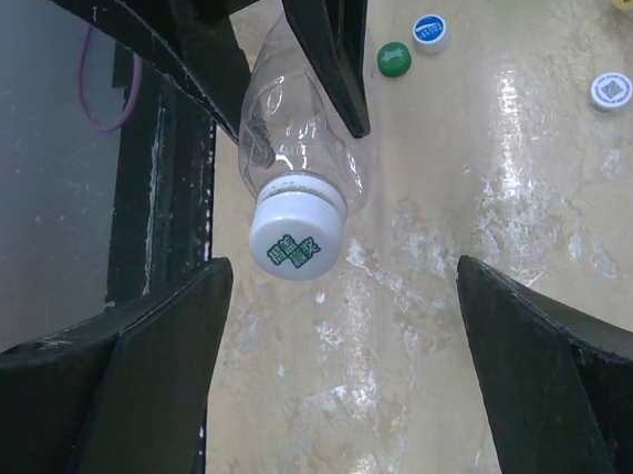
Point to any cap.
(298, 235)
